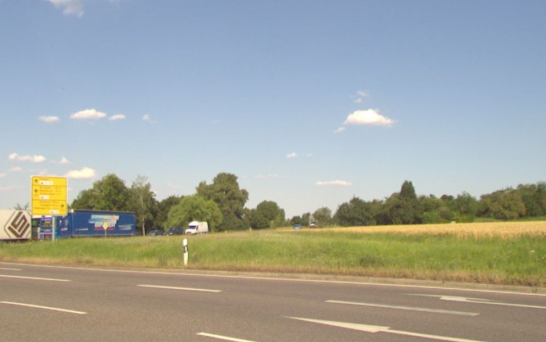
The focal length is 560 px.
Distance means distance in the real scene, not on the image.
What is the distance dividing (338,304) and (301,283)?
451 centimetres

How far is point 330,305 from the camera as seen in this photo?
34.0 feet

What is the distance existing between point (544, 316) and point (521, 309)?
80 cm

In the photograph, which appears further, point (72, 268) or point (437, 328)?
point (72, 268)

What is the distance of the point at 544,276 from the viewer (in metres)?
11.9

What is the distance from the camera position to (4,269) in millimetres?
22932

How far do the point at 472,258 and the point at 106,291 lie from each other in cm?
1010

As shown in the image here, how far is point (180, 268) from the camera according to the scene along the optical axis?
19080 mm

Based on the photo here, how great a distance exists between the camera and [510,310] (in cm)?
943

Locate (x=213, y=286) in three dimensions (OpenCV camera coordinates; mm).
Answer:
(-1572, 2944, 14434)

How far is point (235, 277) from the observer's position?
17.2 m

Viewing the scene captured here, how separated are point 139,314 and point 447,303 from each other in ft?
18.5

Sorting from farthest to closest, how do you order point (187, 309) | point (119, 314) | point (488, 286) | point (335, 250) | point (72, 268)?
point (72, 268) > point (335, 250) > point (488, 286) > point (187, 309) > point (119, 314)

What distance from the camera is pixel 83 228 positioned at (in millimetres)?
64156

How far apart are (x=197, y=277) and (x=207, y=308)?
7.37m

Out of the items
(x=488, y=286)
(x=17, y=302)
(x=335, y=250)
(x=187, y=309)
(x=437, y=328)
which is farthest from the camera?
(x=335, y=250)

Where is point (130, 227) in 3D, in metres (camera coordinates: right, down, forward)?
(-19.24, 7.33, 74.19)

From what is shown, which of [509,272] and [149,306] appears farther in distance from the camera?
[509,272]

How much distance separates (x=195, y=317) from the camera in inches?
361

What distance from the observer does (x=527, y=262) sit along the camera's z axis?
14518 mm

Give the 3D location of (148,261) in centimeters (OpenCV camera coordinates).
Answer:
(-491, 342, 2147)

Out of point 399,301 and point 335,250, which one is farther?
point 335,250

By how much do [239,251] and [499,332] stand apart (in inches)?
604
